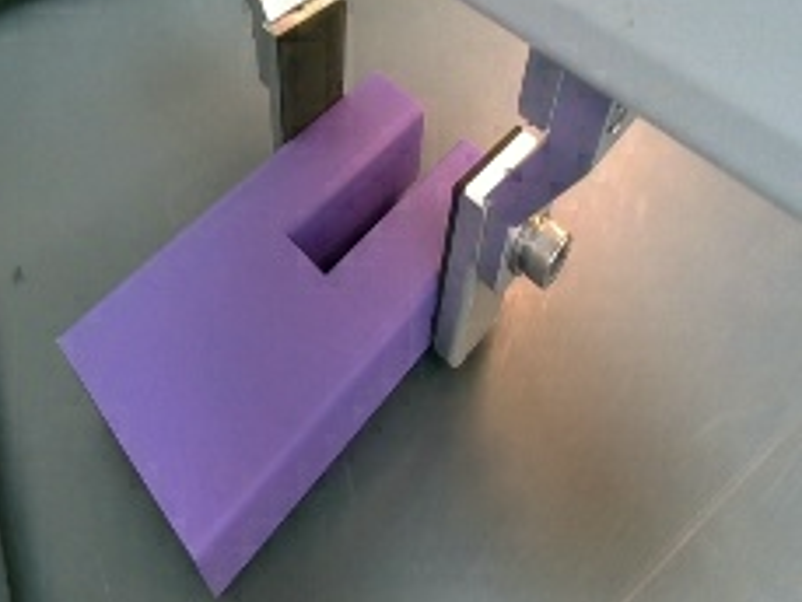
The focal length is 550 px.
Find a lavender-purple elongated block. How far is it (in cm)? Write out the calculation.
Position in the image: (243, 358)
Edge pixels: (136, 470), (458, 148)
Size in pixels = sqrt((458 - 136)^2 + (470 - 148)^2) = 455 px
Actual size ≈ 10.0 cm
Distance = focal length * actual size / size in pixels = 550 * 10.0 / 455 = 12.1 cm
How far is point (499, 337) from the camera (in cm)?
14.5
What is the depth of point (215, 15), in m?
0.21
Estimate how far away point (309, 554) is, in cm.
12.1
